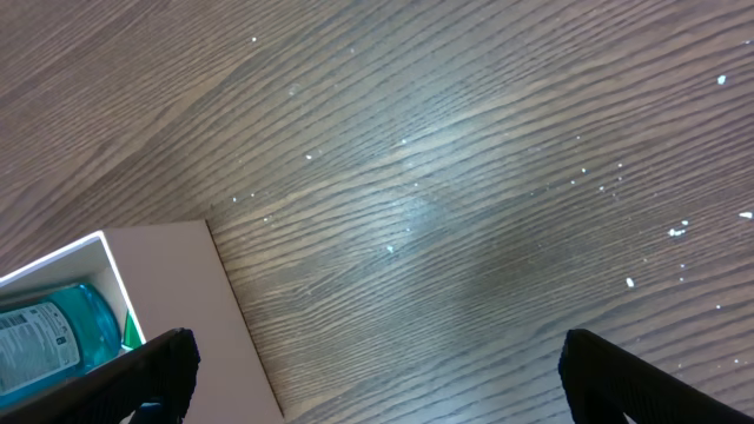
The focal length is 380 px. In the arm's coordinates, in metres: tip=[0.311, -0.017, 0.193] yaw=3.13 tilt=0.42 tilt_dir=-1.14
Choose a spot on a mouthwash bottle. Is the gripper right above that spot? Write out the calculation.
Mouthwash bottle: pixel (59, 331)
Going straight down, the gripper lands at: (425, 243)
Offset right in the picture ≈ -0.291 m
Offset up in the picture ≈ -0.075 m
Picture right, in the arm's axes = (cos(yaw), sin(yaw)) = (cos(3.13), sin(3.13)) = (-1.000, 0.012)
Picture up, in the arm's axes = (-sin(yaw), cos(yaw)) = (-0.012, -1.000)
Move = offset right × picture right + offset up × picture up = -0.291 × (-1.000, 0.012) + (-0.075) × (-0.012, -1.000) = (0.292, 0.072) m
Goal = tip + move = (0.311, -0.017) + (0.292, 0.072) = (0.603, 0.055) m
Distance to move = √(0.292² + 0.072²) = 0.301 m
Lined up (within 0.02 m)? 0.301 ≥ 0.02, so no
